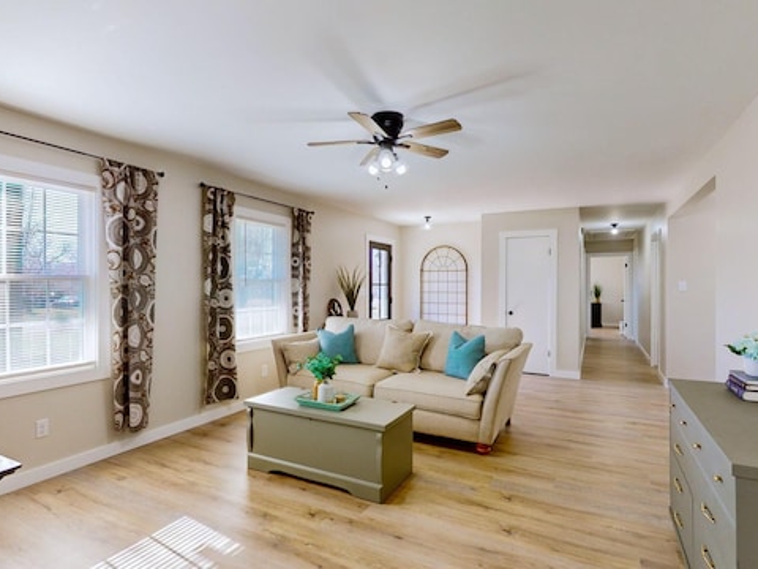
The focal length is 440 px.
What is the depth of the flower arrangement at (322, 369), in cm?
304.5
